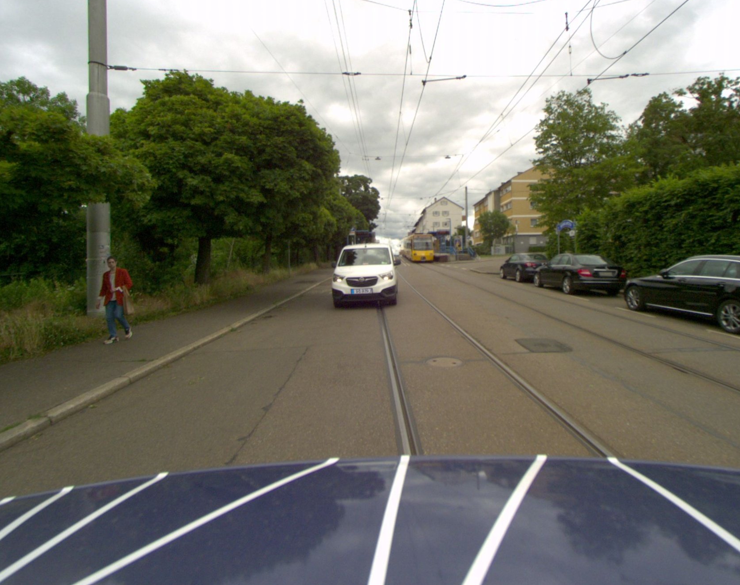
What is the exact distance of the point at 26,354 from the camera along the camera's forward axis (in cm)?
711

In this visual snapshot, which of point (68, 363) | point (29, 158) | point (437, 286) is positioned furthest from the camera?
point (437, 286)

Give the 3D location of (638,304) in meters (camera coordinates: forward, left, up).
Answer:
(9.50, -6.67, -0.29)

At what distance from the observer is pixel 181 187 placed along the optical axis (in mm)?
10126

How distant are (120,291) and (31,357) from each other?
5.03 ft

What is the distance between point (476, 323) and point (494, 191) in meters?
63.5

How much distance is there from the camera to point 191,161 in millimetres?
10238

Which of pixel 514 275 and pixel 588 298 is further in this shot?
pixel 514 275

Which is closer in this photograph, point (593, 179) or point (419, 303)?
point (419, 303)

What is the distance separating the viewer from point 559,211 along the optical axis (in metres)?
24.6

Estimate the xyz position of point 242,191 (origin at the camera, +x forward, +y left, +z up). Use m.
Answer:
(10.77, 3.28, 2.67)

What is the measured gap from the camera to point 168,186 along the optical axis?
33.3 ft

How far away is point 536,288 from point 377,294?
7472 millimetres

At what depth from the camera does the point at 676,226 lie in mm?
12787

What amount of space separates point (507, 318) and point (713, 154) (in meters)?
36.6

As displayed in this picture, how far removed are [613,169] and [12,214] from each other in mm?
28022

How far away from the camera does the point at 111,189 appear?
24.4 feet

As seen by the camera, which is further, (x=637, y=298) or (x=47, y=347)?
(x=637, y=298)

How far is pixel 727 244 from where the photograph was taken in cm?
1112

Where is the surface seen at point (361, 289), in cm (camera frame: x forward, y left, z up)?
(1074, 17, 12)

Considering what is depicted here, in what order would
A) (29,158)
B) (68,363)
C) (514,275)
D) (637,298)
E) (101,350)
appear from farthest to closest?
1. (514,275)
2. (637,298)
3. (101,350)
4. (68,363)
5. (29,158)

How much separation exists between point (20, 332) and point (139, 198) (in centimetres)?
275

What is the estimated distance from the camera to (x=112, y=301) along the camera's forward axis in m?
7.72
